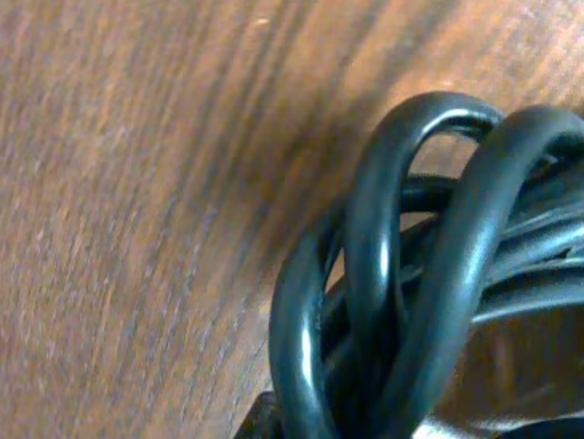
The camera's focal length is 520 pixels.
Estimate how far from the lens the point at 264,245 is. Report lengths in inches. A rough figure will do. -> ~4 in
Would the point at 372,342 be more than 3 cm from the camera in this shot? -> yep
